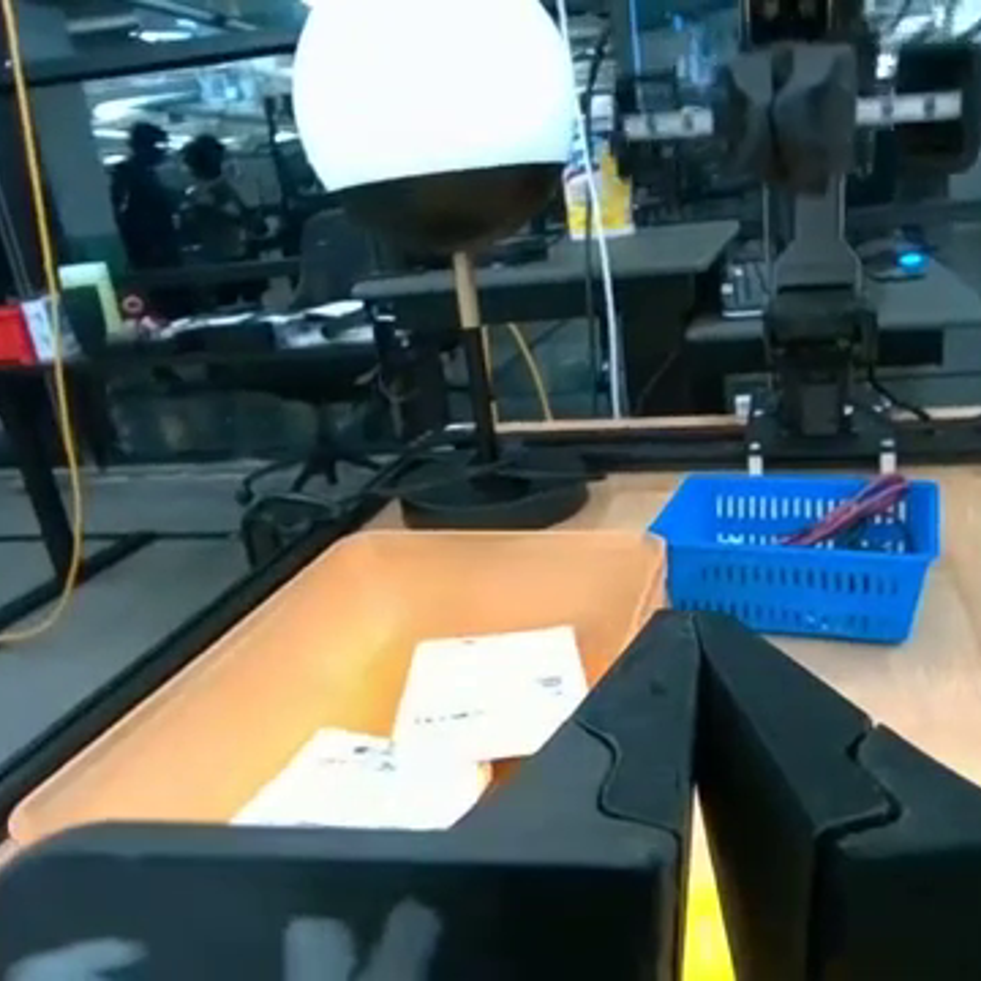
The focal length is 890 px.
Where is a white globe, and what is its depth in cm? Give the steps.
Pixel: (429, 99)
Endpoints: (298, 125), (573, 125)
Apparent span = 573 - 298 = 275 px
Physical span ≈ 18.9 cm
Depth = focal length × physical span / apparent span = 890 × 18.9 / 275 = 61.2 cm
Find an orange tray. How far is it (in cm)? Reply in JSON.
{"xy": [260, 679], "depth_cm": 41.5}
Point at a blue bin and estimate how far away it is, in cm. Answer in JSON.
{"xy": [797, 554], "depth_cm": 45.7}
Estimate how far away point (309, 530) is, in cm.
66.4
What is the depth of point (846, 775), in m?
0.065
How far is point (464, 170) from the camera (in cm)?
58.4
